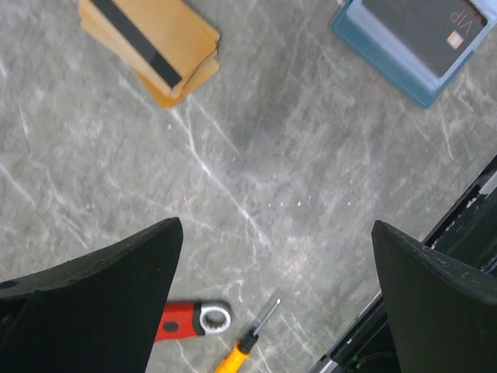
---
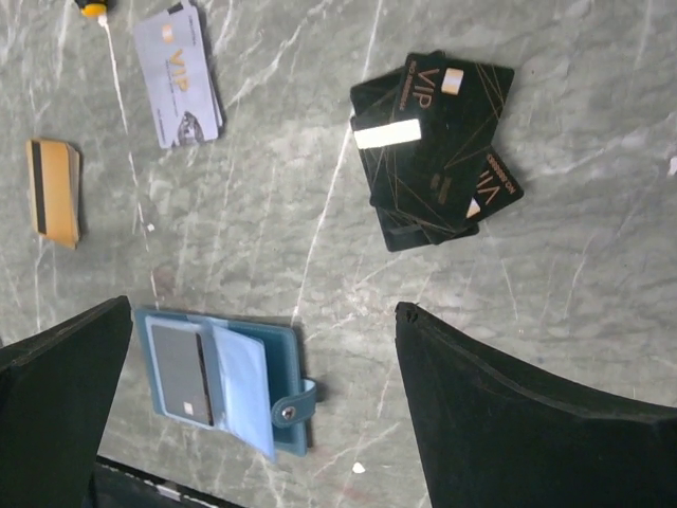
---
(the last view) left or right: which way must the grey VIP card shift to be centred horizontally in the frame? right
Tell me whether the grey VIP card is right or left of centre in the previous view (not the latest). right
